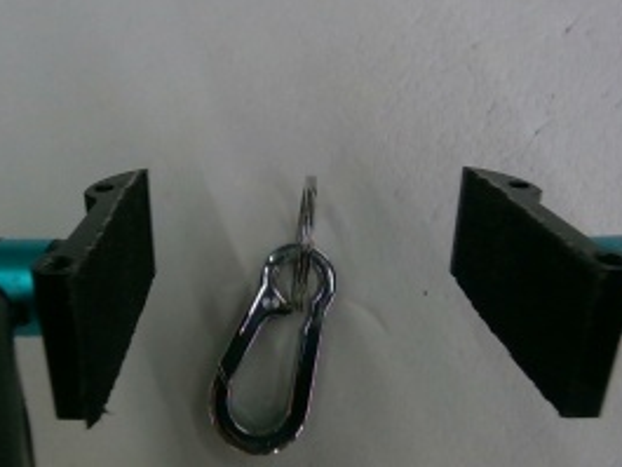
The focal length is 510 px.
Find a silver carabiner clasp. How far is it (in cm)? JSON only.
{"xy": [257, 442], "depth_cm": 11.8}
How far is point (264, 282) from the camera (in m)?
0.13
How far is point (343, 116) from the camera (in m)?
0.14
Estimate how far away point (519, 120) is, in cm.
13.7
